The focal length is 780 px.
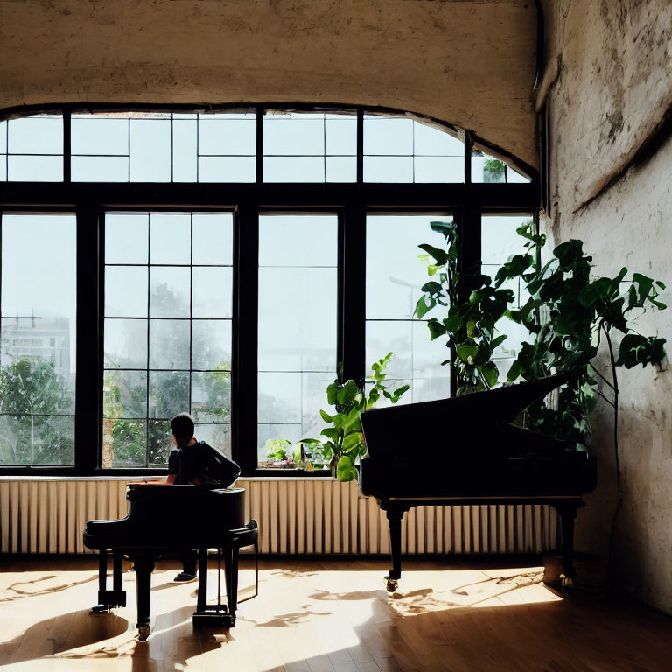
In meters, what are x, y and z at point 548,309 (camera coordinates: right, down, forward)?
(1.77, -0.22, 6.50)

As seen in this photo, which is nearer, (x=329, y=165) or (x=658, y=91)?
(x=658, y=91)

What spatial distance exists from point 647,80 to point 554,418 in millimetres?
2315

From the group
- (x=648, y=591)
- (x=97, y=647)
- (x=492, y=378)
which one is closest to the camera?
(x=97, y=647)

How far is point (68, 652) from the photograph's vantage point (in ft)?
12.7

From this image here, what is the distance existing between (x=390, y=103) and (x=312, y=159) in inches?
31.8

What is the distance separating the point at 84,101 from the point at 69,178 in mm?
645

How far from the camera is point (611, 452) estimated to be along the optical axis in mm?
5480

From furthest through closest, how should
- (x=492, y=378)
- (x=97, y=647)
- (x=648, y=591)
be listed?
(x=492, y=378)
(x=648, y=591)
(x=97, y=647)

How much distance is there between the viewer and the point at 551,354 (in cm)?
618

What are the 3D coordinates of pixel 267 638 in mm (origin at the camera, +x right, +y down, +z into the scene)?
(-364, 1602, 4125)

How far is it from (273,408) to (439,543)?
1.78 meters

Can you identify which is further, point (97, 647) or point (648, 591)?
point (648, 591)

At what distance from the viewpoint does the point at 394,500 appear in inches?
198

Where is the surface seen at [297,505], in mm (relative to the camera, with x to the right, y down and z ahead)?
(-320, 1390, 6391)

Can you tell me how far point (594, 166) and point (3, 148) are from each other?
4.80 metres

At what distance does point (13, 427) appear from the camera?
6539mm

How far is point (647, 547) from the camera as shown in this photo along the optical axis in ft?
16.1

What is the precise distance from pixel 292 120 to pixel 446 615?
421 cm

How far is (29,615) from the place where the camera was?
460cm

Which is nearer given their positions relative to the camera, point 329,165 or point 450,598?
point 450,598

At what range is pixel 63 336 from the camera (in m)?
6.60

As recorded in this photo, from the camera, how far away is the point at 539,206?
262 inches
